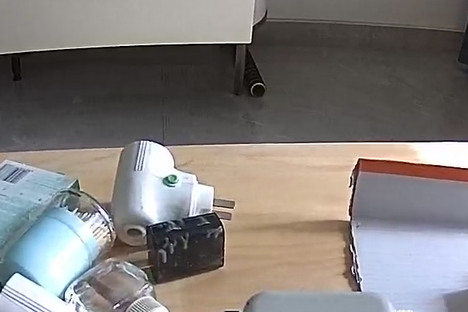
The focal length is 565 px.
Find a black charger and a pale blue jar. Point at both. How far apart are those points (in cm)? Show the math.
Black charger: pixel (187, 248), depth ≈ 32.0 cm
Pale blue jar: pixel (59, 245), depth ≈ 28.4 cm
Gap across the image ≈ 6.5 cm
Depth gap = 32.0 - 28.4 = 3.6 cm
Straight-line distance = √(gap across the image² + depth gap²) = √(6.5² + 3.6²) = 7.4 cm
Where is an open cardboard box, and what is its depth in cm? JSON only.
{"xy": [398, 264], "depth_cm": 36.2}
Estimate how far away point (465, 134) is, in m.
1.324
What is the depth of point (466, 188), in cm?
38.7
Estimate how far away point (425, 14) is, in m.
1.665
